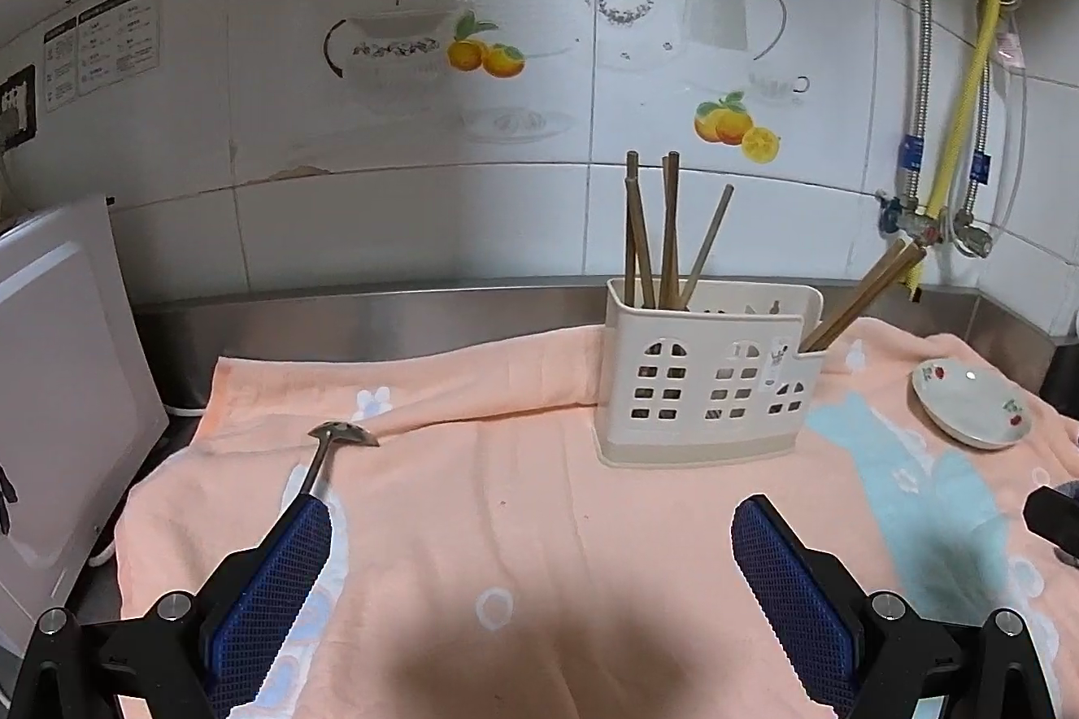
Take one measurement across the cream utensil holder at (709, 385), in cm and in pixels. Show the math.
True size ~ 15.4 cm
Edges: (707, 463), (713, 281)
Size in the image = sqrt((713 - 707)**2 + (463 - 281)**2) = 182 px
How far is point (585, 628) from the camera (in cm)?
27.2
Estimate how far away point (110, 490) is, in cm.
30.0
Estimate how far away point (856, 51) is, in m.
0.379
